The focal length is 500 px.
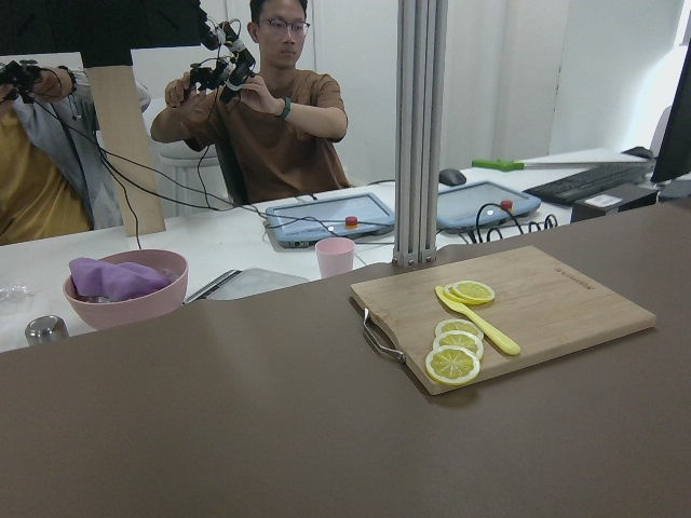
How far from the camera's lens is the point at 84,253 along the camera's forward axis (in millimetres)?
1163

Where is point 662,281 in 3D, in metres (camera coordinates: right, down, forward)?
(0.477, 0.029, 0.755)

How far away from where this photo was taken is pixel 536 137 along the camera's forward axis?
2.577 m

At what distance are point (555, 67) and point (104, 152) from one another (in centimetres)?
209.5

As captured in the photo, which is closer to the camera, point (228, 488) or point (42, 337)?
point (228, 488)

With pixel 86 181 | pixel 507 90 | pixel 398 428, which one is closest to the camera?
pixel 398 428

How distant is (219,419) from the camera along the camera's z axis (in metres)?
0.524

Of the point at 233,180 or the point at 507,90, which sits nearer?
the point at 233,180

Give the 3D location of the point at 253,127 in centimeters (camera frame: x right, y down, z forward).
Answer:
(-31.3, -45.2, 169.1)

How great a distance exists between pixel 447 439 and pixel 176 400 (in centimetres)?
29.3

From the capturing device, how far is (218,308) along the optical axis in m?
0.719

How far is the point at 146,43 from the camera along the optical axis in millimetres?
1089

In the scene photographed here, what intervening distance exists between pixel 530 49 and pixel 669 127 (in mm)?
1684

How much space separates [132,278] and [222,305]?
19.2cm

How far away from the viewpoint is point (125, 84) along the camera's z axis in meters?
1.103

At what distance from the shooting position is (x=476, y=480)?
44.6 cm

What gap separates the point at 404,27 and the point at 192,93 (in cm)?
75.1

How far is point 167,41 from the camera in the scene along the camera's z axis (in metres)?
1.104

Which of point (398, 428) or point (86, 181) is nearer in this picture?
point (398, 428)

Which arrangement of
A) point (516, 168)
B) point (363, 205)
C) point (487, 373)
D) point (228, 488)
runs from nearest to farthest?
point (228, 488)
point (487, 373)
point (363, 205)
point (516, 168)

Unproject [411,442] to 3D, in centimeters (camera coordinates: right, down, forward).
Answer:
(6.4, 17.6, 48.8)

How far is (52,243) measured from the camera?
1215 mm

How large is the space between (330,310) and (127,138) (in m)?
0.735
